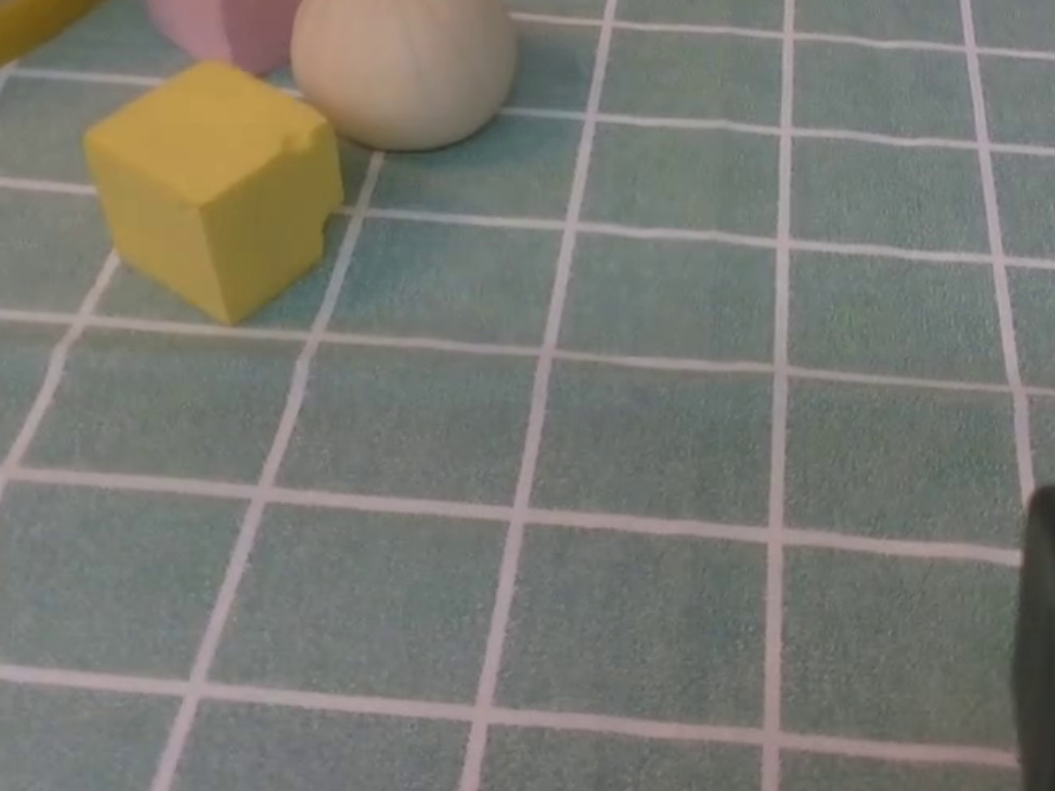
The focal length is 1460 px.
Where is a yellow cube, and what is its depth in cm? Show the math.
Location: (216, 162)
Opposite edges: (156, 87), (288, 285)
Apparent size = sqrt((288 - 156)**2 + (285 - 87)**2) = 238 px
Actual size ~ 4.9 cm
Depth = focal length * actual size / apparent size = 1460 * 4.9 / 238 = 30.1 cm
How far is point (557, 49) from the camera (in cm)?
38.5
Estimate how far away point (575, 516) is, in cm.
27.8
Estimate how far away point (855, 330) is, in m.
0.32
